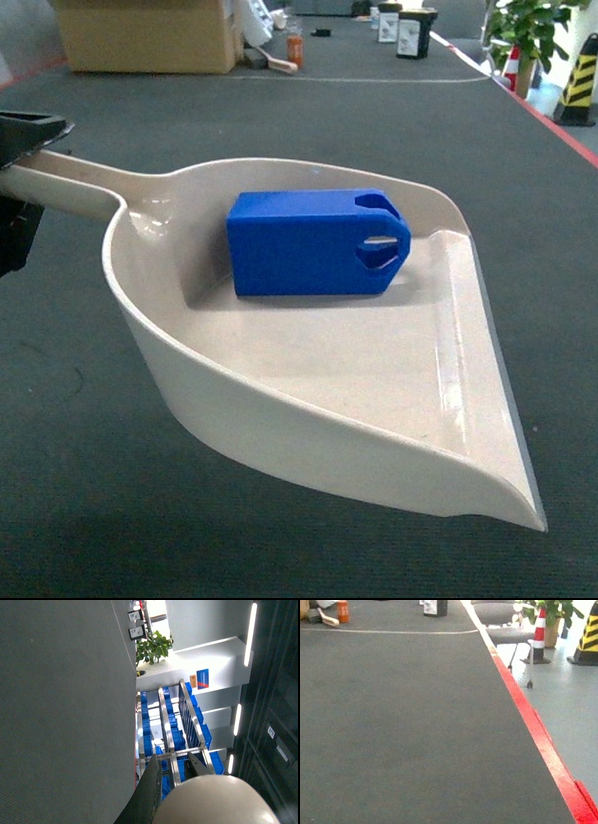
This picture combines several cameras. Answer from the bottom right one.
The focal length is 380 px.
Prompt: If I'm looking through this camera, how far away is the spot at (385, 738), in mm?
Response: approx. 654 mm

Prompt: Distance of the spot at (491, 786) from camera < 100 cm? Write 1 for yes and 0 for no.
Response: 1

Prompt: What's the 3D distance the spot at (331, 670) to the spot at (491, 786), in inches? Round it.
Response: approx. 25 in

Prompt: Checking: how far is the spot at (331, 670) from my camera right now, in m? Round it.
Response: approx. 0.99 m

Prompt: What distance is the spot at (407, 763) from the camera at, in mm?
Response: approx. 575 mm

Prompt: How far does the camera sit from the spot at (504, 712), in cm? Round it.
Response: approx. 79 cm

